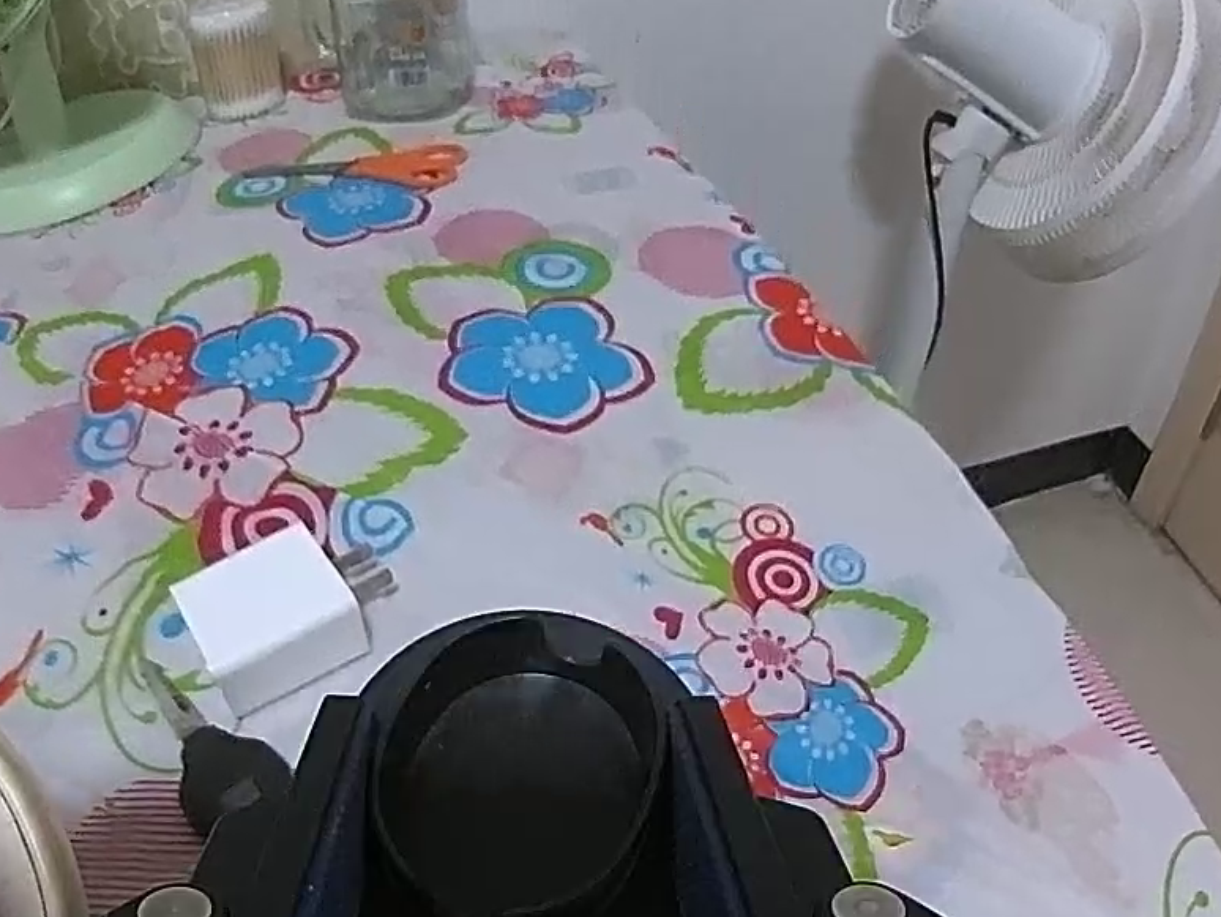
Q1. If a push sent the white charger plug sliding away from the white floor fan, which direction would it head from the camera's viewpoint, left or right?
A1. left

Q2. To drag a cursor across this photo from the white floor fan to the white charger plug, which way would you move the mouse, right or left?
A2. left

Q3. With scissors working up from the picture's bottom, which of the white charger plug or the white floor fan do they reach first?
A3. the white charger plug

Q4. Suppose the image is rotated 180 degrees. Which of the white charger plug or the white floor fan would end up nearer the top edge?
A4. the white charger plug

